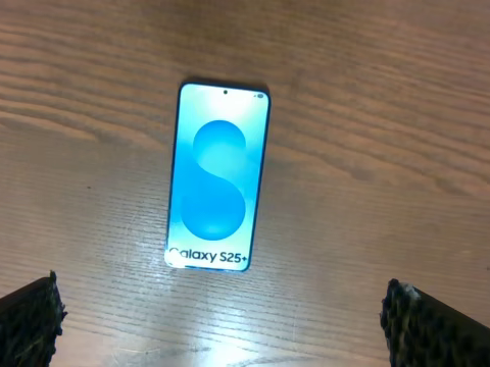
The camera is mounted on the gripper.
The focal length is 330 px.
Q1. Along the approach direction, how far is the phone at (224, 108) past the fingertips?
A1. 8 inches.

